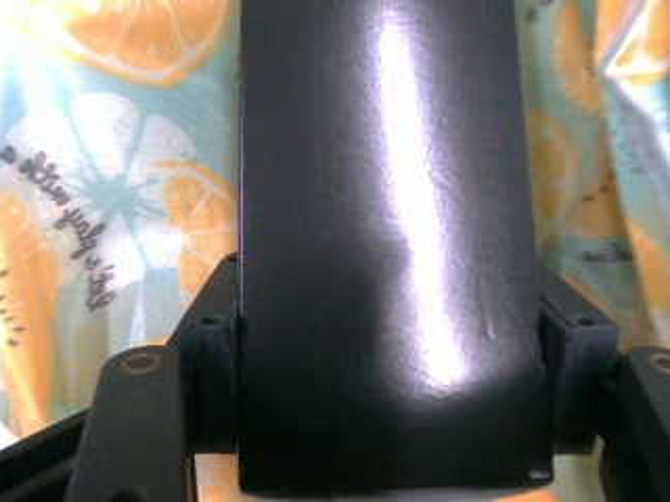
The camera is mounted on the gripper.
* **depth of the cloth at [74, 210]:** 3 inches
